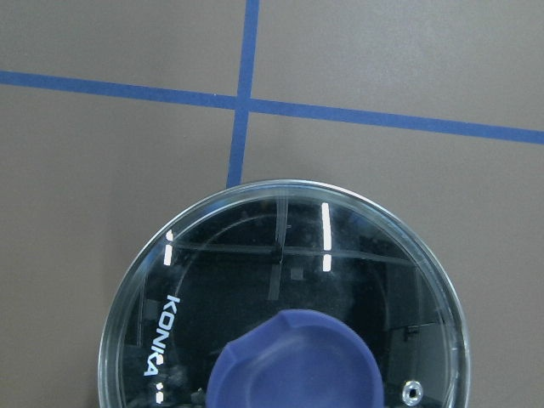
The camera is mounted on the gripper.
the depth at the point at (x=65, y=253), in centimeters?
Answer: Approximately 27.7 cm.
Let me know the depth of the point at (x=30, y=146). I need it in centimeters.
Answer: Approximately 28.3 cm.
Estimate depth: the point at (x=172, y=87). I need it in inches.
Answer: Approximately 11.4 in.
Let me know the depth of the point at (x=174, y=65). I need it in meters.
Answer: Approximately 0.291 m.
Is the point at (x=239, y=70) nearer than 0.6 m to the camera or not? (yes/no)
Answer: Yes.
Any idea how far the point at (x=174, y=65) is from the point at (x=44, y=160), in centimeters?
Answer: Approximately 11.6 cm.
